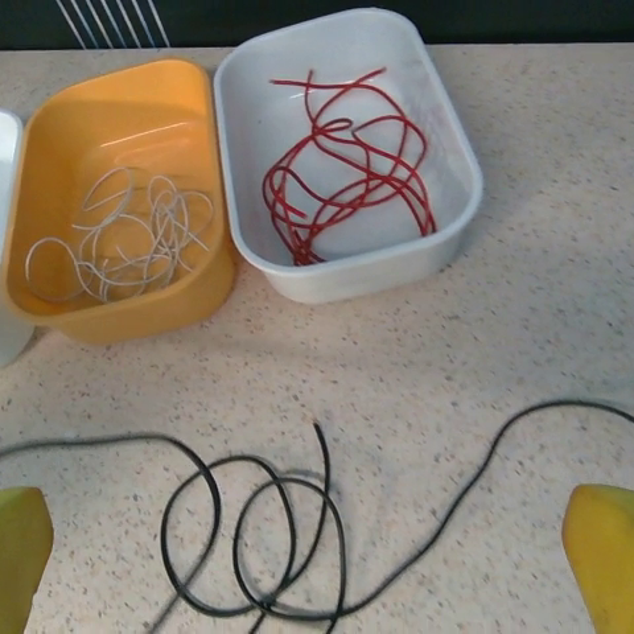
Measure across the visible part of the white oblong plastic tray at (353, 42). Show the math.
Actual size ≈ 16.4 cm
Edges: (226, 189), (459, 122)
Size in the image = √((459 - 226)² + (189 - 122)²) = 242 px
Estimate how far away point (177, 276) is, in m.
0.407
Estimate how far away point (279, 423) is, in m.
0.342
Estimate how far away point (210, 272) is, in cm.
33.9
